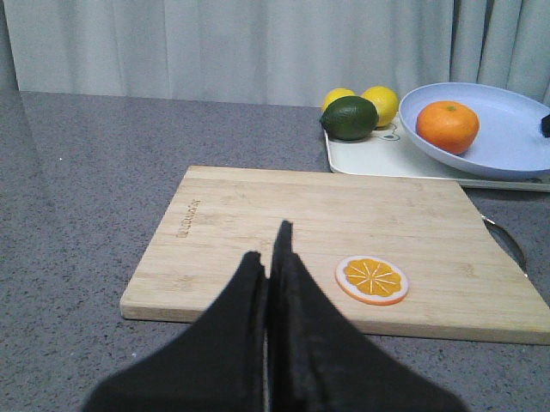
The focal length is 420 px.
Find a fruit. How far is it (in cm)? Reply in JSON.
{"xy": [448, 124], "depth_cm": 55.8}
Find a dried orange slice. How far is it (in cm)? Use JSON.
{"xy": [371, 279], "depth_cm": 34.3}
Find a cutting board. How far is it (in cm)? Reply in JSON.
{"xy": [470, 293], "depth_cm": 33.8}
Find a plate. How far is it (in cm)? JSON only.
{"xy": [510, 149], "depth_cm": 60.7}
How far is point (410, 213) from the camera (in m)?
0.44
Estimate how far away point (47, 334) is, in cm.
30.5
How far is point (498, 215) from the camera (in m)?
0.48
